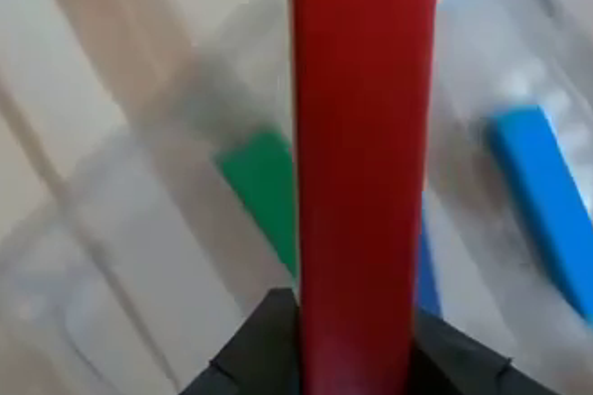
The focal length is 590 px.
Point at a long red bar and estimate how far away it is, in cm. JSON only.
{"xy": [361, 141], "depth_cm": 6.6}
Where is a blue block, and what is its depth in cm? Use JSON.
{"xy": [561, 235], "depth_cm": 19.0}
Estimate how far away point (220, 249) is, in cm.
23.1
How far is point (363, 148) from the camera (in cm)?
6.6
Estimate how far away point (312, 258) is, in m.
0.072
